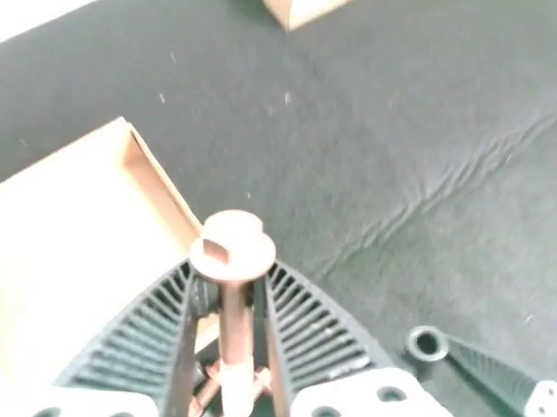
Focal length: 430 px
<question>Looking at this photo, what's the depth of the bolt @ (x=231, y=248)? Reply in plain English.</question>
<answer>I'd estimate 11.2 cm.</answer>
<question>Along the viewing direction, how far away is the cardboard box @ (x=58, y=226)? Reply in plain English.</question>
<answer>About 32.8 cm from the camera.</answer>
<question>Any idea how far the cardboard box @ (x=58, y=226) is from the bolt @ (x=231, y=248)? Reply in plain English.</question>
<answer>That's roughly 26.5 cm.</answer>
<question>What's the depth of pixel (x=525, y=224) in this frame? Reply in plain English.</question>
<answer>It's 31.6 cm away.</answer>
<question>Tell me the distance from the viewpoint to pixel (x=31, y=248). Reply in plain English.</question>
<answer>Maybe 32.2 cm.</answer>
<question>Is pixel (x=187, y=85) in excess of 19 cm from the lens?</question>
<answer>Yes</answer>
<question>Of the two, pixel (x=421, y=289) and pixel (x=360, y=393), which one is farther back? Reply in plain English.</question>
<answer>The farther one is pixel (x=421, y=289).</answer>
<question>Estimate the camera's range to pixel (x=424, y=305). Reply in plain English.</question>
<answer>Its depth is about 30.0 cm.</answer>
